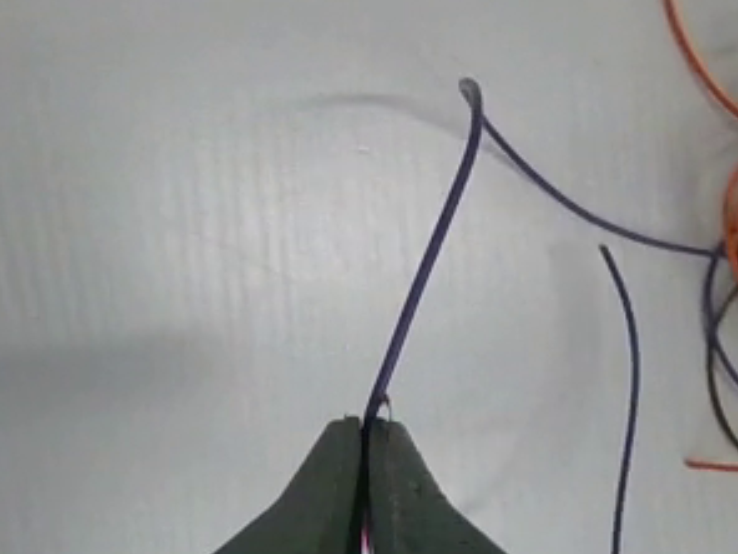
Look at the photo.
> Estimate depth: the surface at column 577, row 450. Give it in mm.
Roughly 265 mm.
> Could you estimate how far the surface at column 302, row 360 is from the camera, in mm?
Depth: 241 mm.
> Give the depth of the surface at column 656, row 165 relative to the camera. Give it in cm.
About 26.7 cm.
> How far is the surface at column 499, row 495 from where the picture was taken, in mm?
The surface at column 499, row 495 sits about 259 mm away.
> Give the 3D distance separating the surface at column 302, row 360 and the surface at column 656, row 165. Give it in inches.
I get 4.3 in.
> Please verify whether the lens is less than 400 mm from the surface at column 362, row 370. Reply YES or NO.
YES
